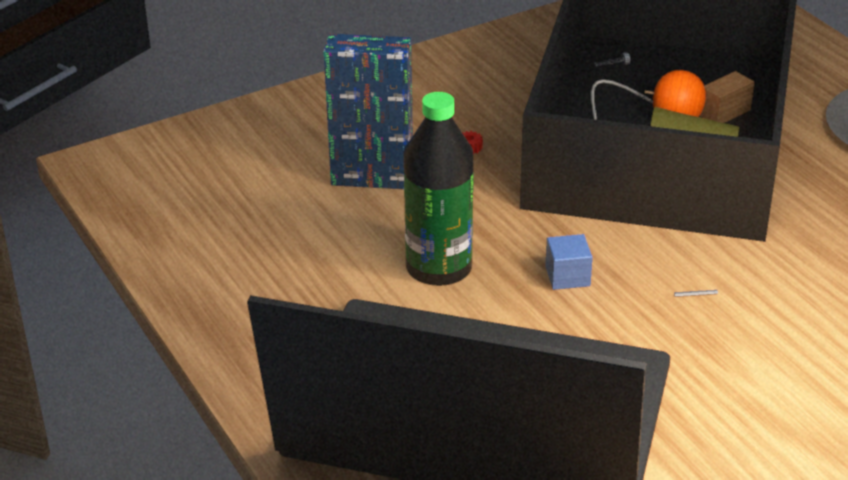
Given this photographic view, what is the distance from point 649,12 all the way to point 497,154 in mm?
309

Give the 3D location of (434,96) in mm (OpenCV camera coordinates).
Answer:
(10, -137, 1541)

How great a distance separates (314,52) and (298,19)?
14.6cm

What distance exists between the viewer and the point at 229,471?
2426mm

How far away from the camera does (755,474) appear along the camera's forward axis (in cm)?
141.7

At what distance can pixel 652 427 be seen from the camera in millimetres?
1448

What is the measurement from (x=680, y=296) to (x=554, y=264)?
13.1cm

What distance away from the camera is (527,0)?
11.689 feet

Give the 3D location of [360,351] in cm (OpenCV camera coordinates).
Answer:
(-5.1, 9.0, 130.0)

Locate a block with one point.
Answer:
(568, 261)

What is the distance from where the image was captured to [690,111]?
5.942 feet

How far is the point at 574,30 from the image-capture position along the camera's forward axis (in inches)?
75.97

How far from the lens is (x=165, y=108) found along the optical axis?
322.7cm

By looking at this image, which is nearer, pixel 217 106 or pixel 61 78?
pixel 217 106

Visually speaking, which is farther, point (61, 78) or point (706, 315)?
point (61, 78)

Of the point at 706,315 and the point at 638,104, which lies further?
the point at 638,104

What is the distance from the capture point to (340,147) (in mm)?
1737

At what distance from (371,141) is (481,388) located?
0.50 metres
